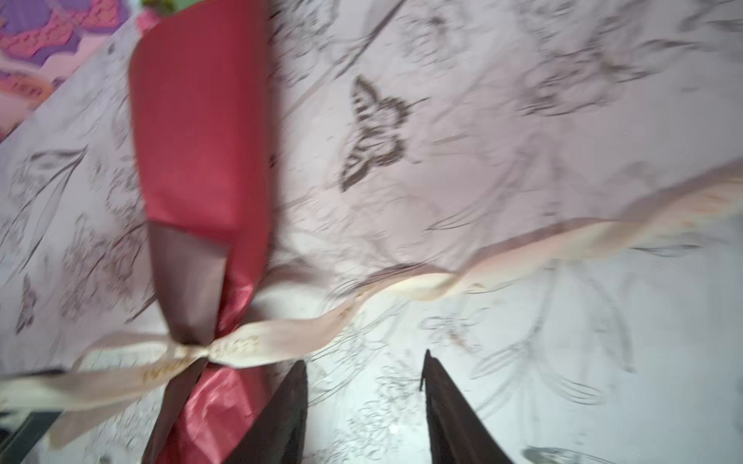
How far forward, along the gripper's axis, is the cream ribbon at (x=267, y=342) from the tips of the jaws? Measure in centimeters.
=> Something like 6.3 cm.
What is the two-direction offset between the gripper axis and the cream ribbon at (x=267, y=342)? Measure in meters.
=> Move the gripper 0.064 m left and 0.057 m down.
